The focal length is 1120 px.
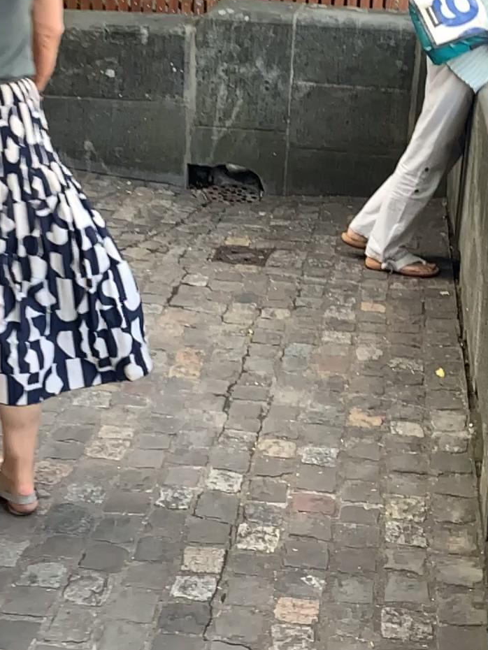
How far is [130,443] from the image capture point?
9.46 feet

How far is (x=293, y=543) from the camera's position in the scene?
8.24ft

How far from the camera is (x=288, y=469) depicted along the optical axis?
2.80m

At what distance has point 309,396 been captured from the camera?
3.18 meters

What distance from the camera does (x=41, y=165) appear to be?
2323 millimetres

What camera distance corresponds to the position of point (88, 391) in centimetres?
306

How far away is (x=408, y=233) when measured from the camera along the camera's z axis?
4.09 m

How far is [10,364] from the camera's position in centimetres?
246
